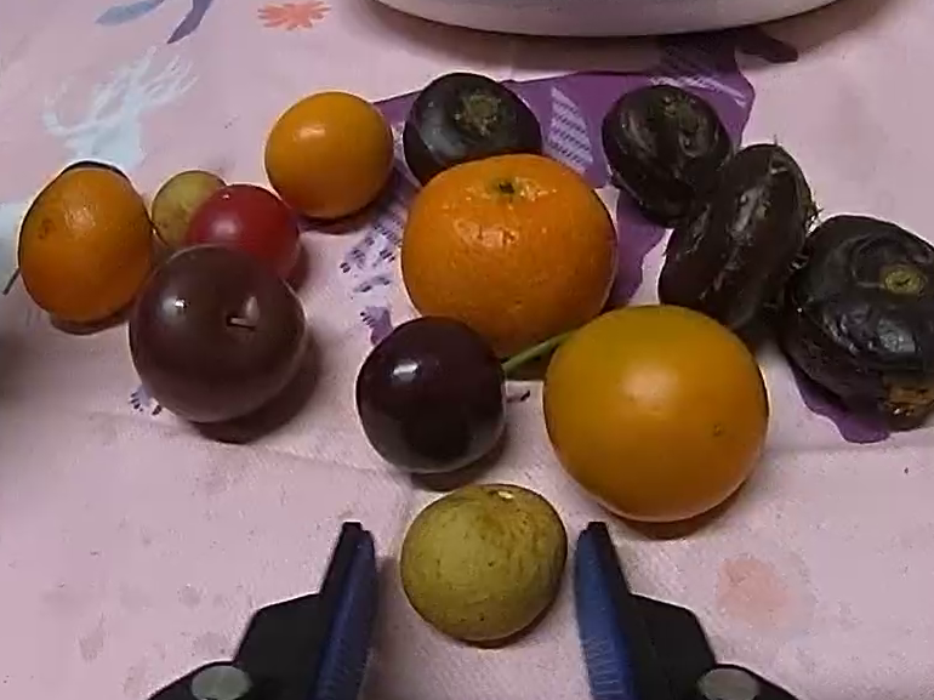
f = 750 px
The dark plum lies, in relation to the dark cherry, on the left side of it in the image.
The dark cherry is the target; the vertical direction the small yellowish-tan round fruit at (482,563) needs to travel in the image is up.
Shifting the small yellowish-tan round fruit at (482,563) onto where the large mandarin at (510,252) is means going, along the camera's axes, 0.5 cm to the right, 5.1 cm up and 2.9 cm forward.
